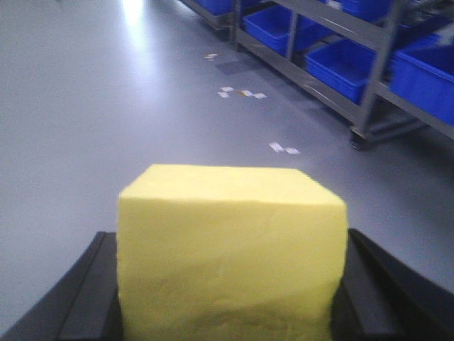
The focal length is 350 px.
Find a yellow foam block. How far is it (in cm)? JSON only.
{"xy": [232, 252], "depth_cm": 8.6}
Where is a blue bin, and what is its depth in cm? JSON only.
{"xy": [423, 79], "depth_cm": 136.9}
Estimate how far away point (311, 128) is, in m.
1.93
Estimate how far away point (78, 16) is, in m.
3.10
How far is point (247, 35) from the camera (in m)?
2.49
